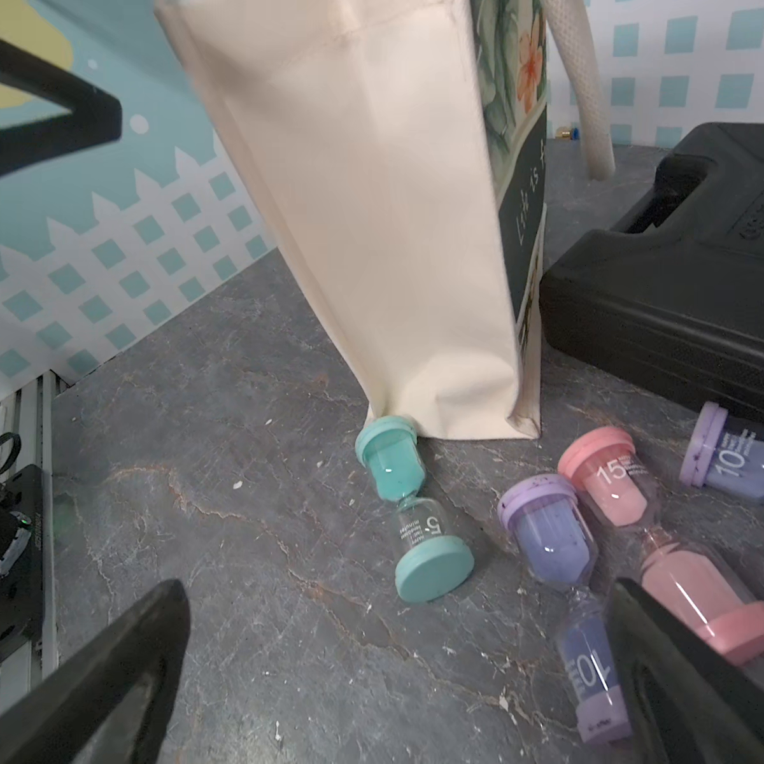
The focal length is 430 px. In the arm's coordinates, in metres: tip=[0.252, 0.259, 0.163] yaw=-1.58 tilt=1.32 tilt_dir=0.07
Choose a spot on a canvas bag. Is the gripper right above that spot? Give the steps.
Canvas bag: at (377, 104)
Where the gripper would land: (503, 754)
Offset right in the image ≈ 0.005 m, after correcting for the viewing angle (in raw pixels, the point is left of the landing spot)
Offset up in the image ≈ 0.176 m
Image right, in the arm's axes = (cos(yaw), sin(yaw)) = (cos(-1.58), sin(-1.58)) = (-0.009, -1.000)
Image up, in the arm's axes = (-sin(yaw), cos(yaw)) = (1.000, -0.009)
Move = offset right · image right + offset up · image up = 0.005 · (-0.009, -1.000) + 0.176 · (1.000, -0.009) = (0.176, -0.007) m
Target = tip + move = (0.252, 0.259) + (0.176, -0.007) = (0.428, 0.252) m
Length of the move = √(0.176² + (-0.007)²) = 0.176 m
Lined up (within 0.02 m)? 0.176 ≥ 0.02, so no
